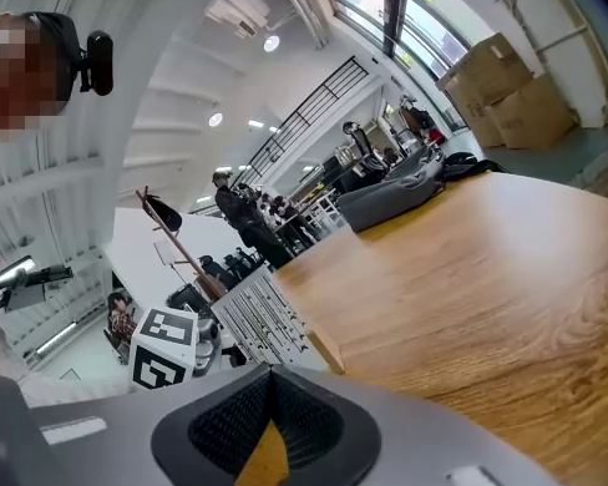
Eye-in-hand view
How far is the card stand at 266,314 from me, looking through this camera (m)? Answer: about 0.192 m
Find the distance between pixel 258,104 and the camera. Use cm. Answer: about 573.9 cm
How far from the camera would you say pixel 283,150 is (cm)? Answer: about 617.7 cm
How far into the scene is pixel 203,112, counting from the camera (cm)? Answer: about 485.9 cm
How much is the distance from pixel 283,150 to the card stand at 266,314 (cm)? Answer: about 683.2 cm
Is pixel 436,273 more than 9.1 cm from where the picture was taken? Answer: yes
